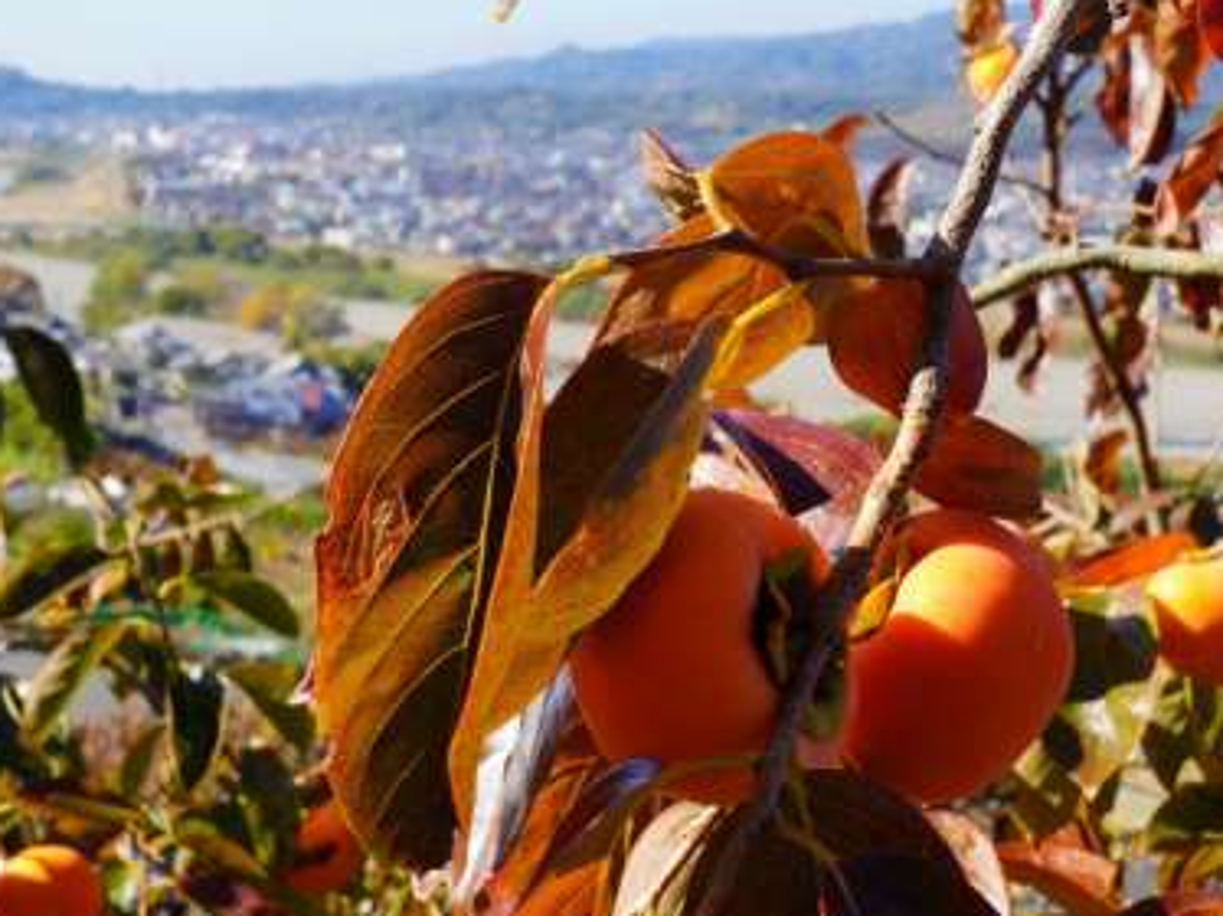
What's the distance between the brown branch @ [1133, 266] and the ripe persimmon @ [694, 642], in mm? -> It comes to 354 mm.
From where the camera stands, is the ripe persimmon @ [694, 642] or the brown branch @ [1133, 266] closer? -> It's the ripe persimmon.
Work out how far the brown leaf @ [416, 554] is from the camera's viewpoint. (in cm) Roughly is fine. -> Roughly 74 cm from the viewpoint.
